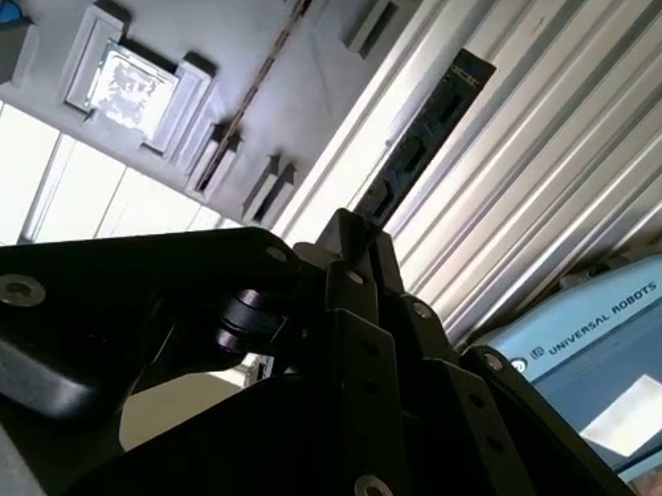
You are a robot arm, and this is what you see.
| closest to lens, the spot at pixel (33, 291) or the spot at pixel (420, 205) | the spot at pixel (33, 291) |
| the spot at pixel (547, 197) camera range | 33.5 cm |
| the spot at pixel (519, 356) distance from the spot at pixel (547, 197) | 10.7 cm |
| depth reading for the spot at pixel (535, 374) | 36.1 cm |
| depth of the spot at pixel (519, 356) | 34.9 cm |
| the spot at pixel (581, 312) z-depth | 33.6 cm |
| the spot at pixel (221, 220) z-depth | 33.0 cm |
